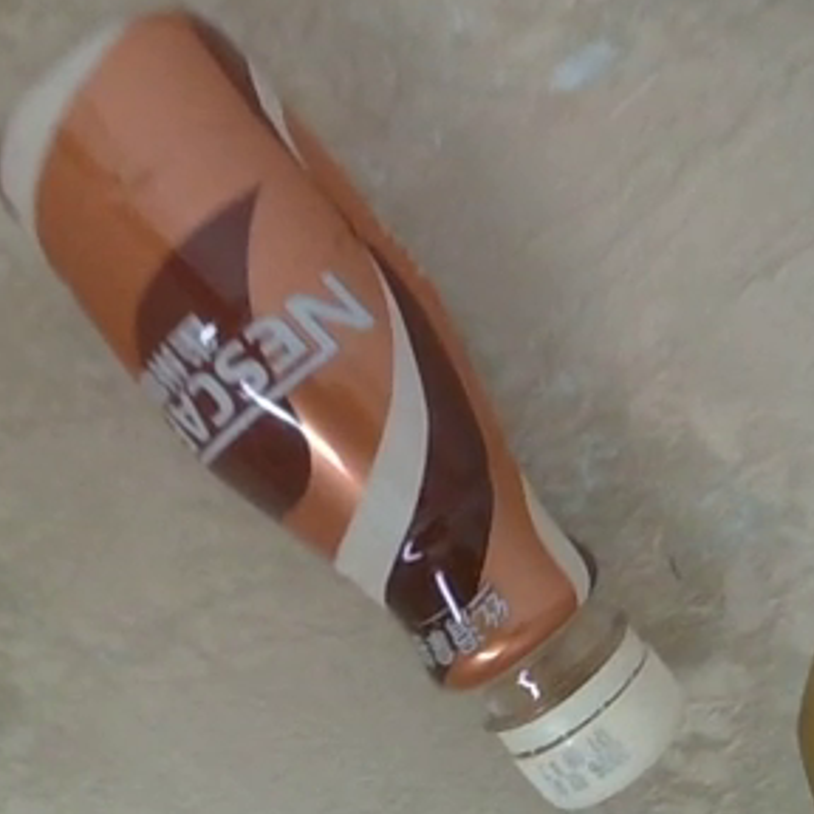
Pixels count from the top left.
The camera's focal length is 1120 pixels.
How much length does the brown bottle have? Answer in centimeters. No need to be exact. 16 centimetres
Let me know whether the brown bottle exceeds 9.6 centimetres in width. Return a boolean. false
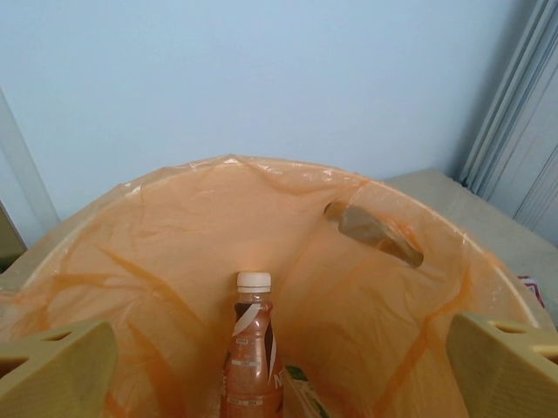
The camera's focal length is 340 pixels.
How much length does the handle cut-out have? Answer in centimeters. No need to be exact. 8 centimetres
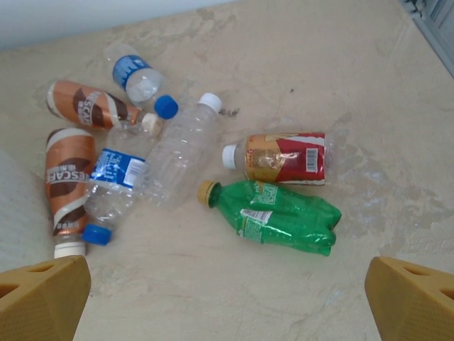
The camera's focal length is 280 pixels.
How much length does the red-labelled bottle have? Answer in centimeters. No need to be exact. 13 centimetres
